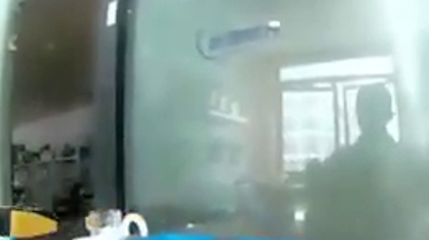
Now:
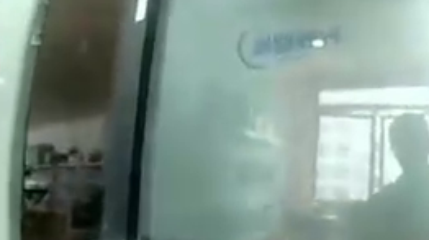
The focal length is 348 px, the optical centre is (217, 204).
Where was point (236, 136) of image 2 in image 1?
[206, 117]
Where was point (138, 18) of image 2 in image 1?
[110, 20]
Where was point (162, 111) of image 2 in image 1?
[138, 100]
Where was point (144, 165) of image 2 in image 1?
[126, 147]
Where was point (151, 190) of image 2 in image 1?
[134, 167]
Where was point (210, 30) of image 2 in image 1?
[172, 29]
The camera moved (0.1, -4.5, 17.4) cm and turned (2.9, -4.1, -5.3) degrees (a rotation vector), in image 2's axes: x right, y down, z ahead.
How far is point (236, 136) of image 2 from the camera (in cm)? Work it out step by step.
In image 1: (206, 117)
Lens distortion: small
Corrected for the turn = (206, 117) rotated by (-2.9, 4.1, 5.3) degrees = (238, 136)
Parallax in x = 238 − 236 = 2 px, too small to triangulate
Estimated depth ≈ 73.1 cm
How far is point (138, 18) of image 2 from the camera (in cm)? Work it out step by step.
In image 1: (110, 20)
Lens distortion: too large to triangulate
Estimated depth ≈ 85.9 cm
